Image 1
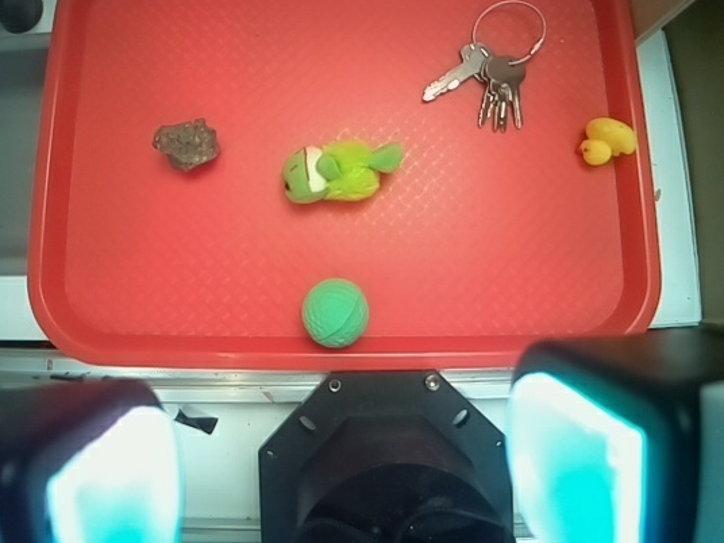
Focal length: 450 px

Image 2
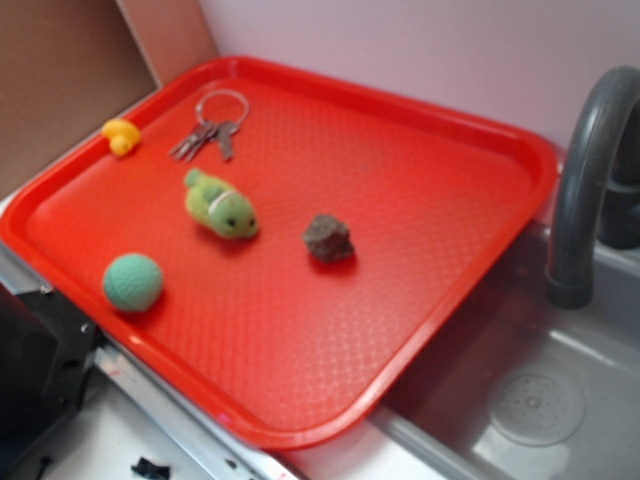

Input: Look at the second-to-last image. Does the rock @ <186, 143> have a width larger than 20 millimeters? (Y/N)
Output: Y
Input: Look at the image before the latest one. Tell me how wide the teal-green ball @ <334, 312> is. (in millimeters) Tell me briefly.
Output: The teal-green ball @ <334, 312> has a width of 39 millimeters.
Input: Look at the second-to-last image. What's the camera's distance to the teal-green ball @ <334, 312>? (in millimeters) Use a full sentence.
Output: The photo places the teal-green ball @ <334, 312> at a depth of 257 millimeters.
